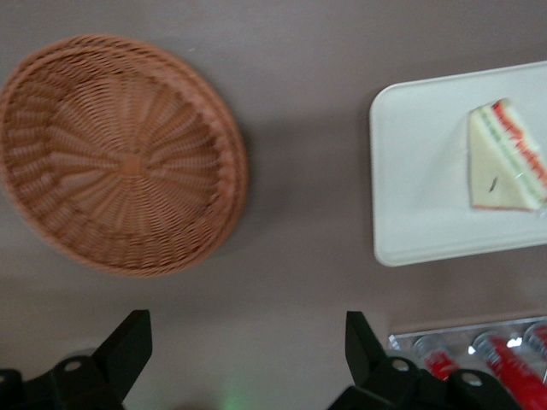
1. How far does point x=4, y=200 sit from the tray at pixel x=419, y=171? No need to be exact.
Approximately 58 cm.
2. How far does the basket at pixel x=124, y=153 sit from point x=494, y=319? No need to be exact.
Approximately 65 cm.
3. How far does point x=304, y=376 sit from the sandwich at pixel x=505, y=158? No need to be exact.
Approximately 48 cm.
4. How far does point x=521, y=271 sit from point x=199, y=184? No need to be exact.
Approximately 53 cm.
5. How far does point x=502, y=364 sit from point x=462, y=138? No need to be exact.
Approximately 37 cm.
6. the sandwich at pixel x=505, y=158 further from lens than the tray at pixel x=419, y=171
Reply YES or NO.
NO.
